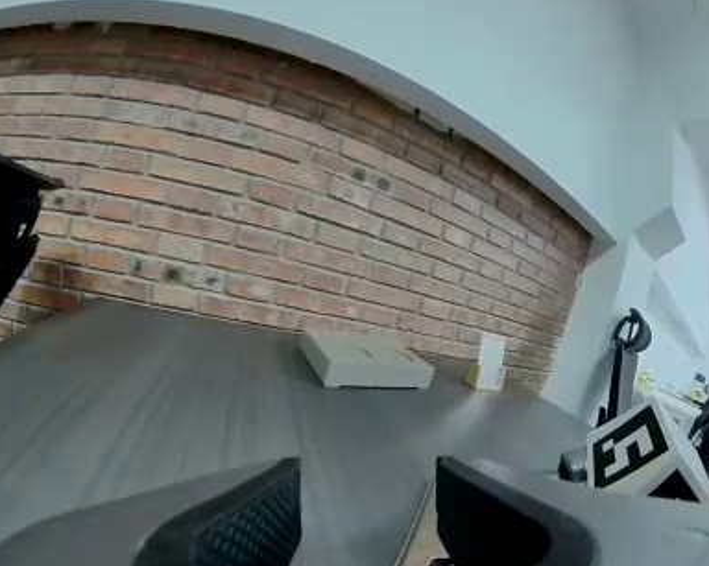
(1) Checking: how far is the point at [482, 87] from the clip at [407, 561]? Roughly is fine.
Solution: 93 centimetres
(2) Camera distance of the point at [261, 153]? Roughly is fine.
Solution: 64 centimetres
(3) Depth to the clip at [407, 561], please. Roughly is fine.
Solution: 15 centimetres
